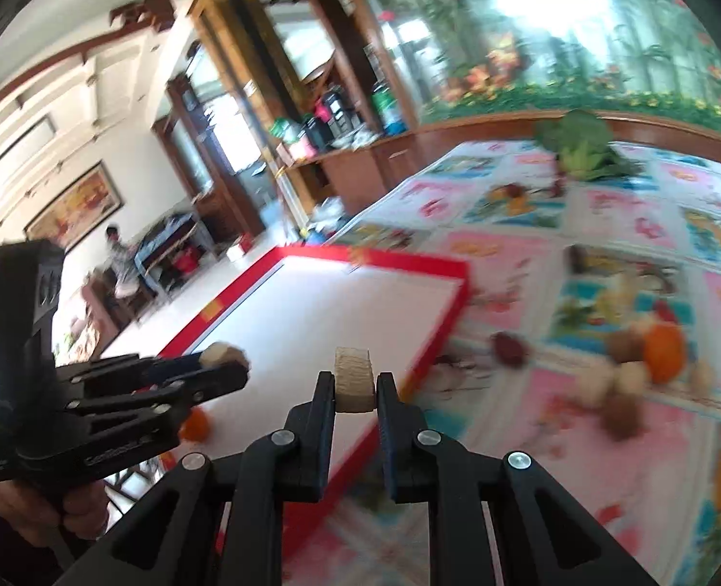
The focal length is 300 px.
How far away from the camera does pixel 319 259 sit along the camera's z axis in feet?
1.133

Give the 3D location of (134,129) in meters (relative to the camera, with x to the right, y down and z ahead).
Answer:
(-3.581, -2.672, 3.170)

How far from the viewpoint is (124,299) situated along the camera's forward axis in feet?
9.408

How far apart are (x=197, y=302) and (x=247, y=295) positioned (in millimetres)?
2689

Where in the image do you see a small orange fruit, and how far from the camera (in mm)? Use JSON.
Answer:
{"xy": [196, 423], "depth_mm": 185}

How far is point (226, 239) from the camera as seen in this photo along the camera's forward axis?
12.401ft

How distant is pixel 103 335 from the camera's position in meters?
2.858

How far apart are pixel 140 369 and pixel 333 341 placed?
15.2 centimetres

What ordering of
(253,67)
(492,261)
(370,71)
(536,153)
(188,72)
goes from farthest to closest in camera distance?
1. (188,72)
2. (253,67)
3. (370,71)
4. (536,153)
5. (492,261)

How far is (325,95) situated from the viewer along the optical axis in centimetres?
160.3

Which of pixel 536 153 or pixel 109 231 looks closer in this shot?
pixel 536 153

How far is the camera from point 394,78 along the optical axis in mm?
1179

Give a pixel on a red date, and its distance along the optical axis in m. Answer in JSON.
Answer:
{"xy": [508, 348], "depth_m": 0.167}

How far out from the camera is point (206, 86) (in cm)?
328.1

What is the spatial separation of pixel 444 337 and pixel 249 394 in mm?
160

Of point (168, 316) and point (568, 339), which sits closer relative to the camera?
point (568, 339)

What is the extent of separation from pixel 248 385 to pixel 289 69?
2345 mm

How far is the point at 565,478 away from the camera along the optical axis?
0.324ft

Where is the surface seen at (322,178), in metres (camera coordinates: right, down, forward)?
(-0.283, -0.869, 2.125)
